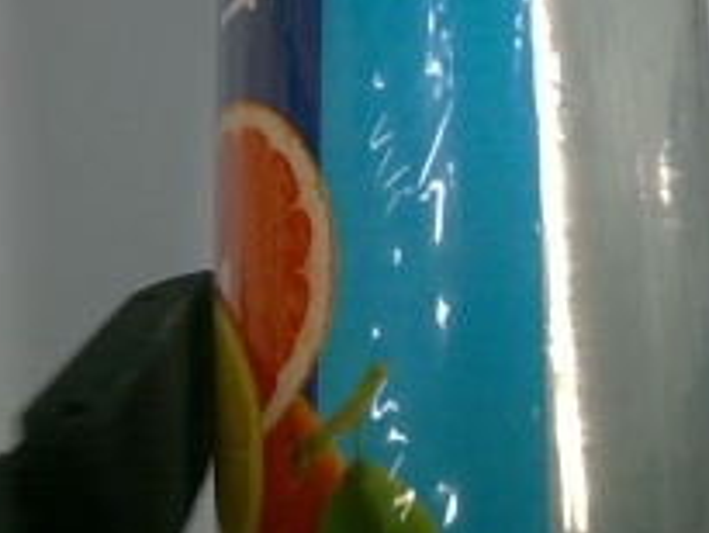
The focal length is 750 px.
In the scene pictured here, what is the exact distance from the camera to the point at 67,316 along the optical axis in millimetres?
214

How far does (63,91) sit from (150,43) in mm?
28

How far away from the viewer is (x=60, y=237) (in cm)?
21.5

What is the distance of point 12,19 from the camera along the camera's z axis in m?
0.214

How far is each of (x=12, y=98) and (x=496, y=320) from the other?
0.618 ft

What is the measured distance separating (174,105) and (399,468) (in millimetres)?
184

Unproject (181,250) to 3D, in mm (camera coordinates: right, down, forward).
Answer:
(-50, -4, 224)

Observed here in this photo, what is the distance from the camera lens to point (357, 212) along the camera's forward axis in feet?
0.228

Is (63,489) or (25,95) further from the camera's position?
(25,95)

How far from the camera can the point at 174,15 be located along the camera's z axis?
228 millimetres

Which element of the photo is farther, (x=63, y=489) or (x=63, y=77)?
(x=63, y=77)

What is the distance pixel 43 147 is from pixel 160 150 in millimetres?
31

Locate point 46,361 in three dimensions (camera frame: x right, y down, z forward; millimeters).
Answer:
(-84, 26, 211)

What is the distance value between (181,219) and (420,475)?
174 mm

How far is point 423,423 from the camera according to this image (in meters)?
0.065

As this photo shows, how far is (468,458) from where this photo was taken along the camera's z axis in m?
0.064

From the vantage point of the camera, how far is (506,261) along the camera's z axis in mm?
67

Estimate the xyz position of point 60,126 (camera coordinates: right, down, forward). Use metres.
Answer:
(-0.082, -0.039, 0.217)

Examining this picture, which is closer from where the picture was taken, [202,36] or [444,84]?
[444,84]

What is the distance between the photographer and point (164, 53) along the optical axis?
226 millimetres
